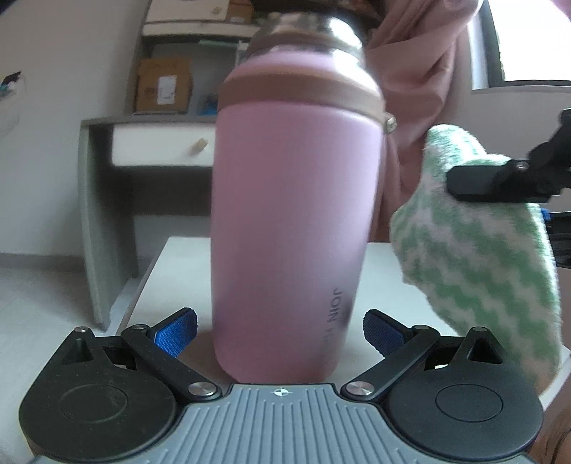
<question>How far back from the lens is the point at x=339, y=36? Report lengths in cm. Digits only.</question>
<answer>8.0</answer>
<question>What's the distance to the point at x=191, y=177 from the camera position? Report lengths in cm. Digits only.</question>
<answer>125.1</answer>
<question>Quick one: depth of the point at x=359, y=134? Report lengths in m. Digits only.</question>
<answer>0.085</answer>
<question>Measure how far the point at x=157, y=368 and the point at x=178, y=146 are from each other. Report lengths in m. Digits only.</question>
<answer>0.752</answer>
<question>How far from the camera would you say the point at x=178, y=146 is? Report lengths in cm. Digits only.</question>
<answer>68.7</answer>
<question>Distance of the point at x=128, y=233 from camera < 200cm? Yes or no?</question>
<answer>Yes</answer>
